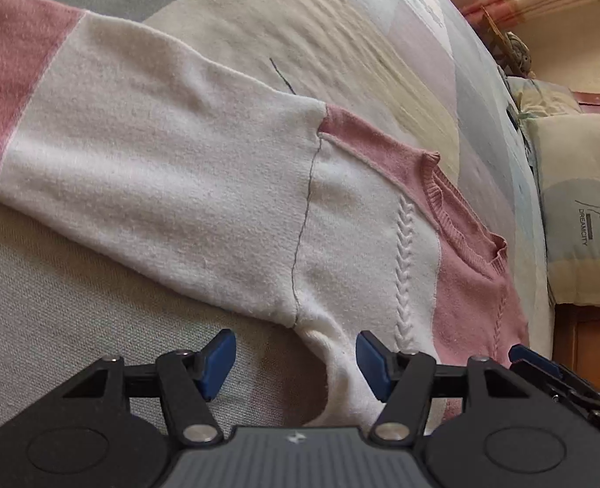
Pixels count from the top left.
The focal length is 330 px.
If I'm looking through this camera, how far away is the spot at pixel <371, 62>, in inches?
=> 11
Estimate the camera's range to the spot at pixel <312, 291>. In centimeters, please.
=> 19
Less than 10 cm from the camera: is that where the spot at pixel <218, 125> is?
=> No
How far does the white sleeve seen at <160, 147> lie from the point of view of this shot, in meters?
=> 0.14
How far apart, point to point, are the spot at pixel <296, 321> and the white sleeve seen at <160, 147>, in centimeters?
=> 11
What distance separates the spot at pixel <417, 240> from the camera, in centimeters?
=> 27
